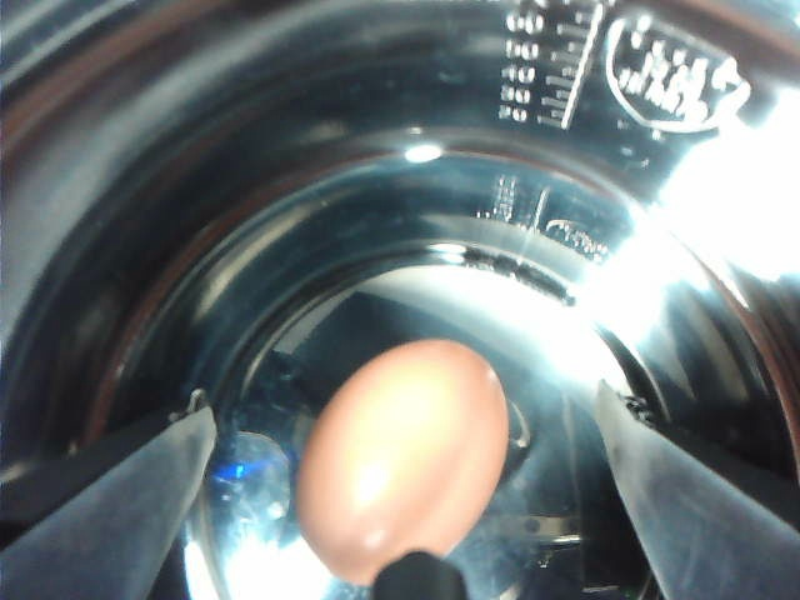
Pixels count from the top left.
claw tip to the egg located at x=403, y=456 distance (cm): 2.6
